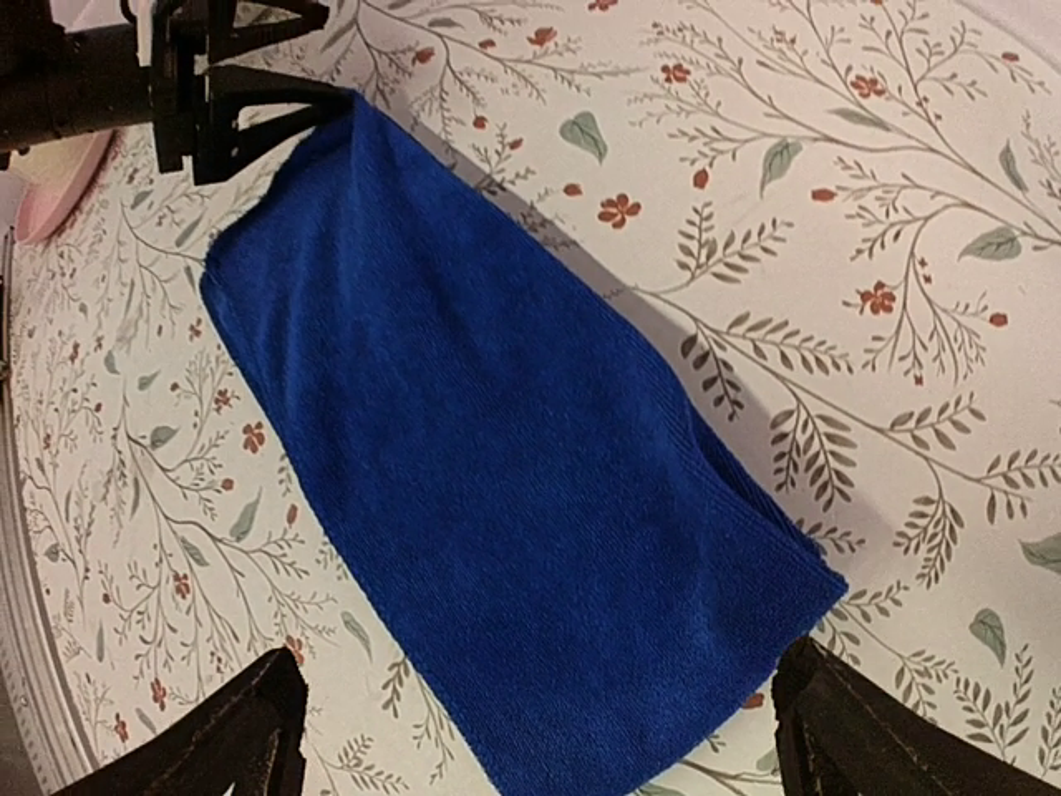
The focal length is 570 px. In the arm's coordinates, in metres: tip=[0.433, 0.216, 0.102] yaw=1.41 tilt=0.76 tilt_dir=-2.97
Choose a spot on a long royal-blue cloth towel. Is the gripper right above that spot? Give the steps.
Long royal-blue cloth towel: at (584, 572)
Going straight down, the gripper lands at: (622, 619)
Error right in the picture ~ -0.013 m
Error up in the picture ~ 0.016 m
Picture right, in the arm's axes = (cos(yaw), sin(yaw)) = (cos(1.41), sin(1.41)) = (0.160, 0.987)
Picture up, in the arm's axes = (-sin(yaw), cos(yaw)) = (-0.987, 0.160)
Move = error right * picture right + error up * picture up = -0.013 * (0.160, 0.987) + 0.016 * (-0.987, 0.160) = (-0.018, -0.010) m
Target = tip + move = (0.433, 0.216) + (-0.018, -0.010) = (0.415, 0.206) m
Distance to move = sqrt((-0.018)**2 + (-0.010)**2) = 0.021 m
Lined up (within 0.02 m)? 0.021 >= 0.02, so no
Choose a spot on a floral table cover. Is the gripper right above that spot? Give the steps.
Floral table cover: at (808, 189)
Going straight down, the gripper lands at: (622, 619)
Error right in the picture ~ 0.086 m
Error up in the picture ~ 0.153 m
Picture right, in the arm's axes = (cos(yaw), sin(yaw)) = (cos(1.41), sin(1.41)) = (0.160, 0.987)
Picture up, in the arm's axes = (-sin(yaw), cos(yaw)) = (-0.987, 0.160)
Move = error right * picture right + error up * picture up = 0.086 * (0.160, 0.987) + 0.153 * (-0.987, 0.160) = (-0.137, 0.109) m
Target = tip + move = (0.433, 0.216) + (-0.137, 0.109) = (0.296, 0.325) m
Distance to move = sqrt((-0.137)**2 + 0.109**2) = 0.175 m
Lined up (within 0.02 m)? 0.175 >= 0.02, so no
